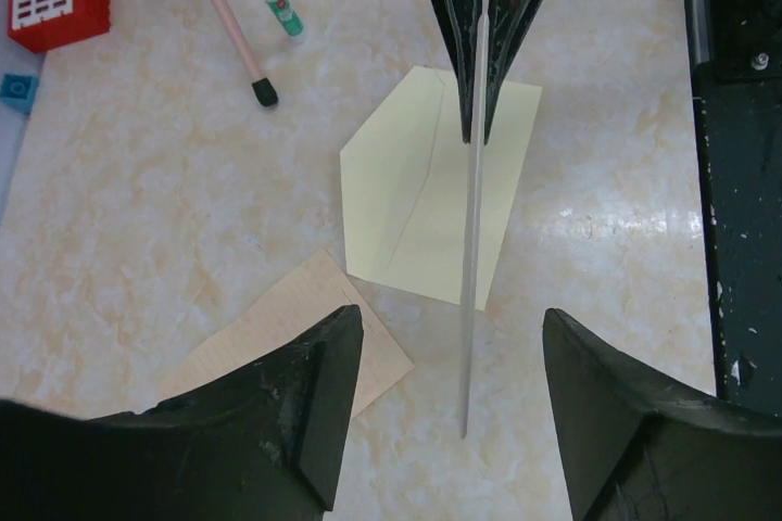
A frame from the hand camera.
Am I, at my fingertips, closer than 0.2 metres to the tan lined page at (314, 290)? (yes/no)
No.

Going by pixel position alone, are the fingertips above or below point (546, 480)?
Above.

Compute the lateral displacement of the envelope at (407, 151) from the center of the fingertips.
0.039 metres to the left.

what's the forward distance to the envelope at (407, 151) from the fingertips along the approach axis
0.286 metres.

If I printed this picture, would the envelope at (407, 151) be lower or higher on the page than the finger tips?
Higher.

